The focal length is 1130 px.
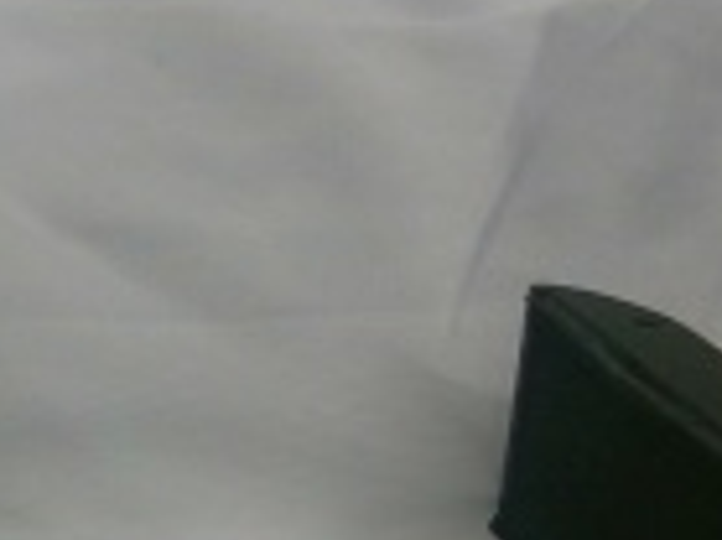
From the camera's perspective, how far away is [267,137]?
116 mm

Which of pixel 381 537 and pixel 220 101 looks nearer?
pixel 381 537

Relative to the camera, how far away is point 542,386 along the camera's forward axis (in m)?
0.092

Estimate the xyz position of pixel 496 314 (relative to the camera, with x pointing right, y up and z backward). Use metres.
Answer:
(0.011, -0.004, -0.106)

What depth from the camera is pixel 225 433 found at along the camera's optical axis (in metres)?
0.096

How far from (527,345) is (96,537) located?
0.038 meters

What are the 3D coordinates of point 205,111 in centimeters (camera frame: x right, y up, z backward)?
(-1.6, 1.6, -11.7)

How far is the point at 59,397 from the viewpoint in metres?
0.094

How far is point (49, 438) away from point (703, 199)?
0.065 metres

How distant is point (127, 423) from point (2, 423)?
0.011 meters

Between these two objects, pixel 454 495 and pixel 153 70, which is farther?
pixel 153 70

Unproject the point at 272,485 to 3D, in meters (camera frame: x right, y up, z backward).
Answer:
(-0.008, -0.018, -0.095)

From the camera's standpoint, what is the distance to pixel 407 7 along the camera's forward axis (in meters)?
0.132

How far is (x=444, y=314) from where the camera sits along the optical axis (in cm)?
10.6

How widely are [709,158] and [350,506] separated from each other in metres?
0.050

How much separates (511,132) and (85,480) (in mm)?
56

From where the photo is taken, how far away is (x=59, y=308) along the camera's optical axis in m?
0.099

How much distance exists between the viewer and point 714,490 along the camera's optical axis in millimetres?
75

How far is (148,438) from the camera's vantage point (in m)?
0.095

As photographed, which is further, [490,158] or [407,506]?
[490,158]
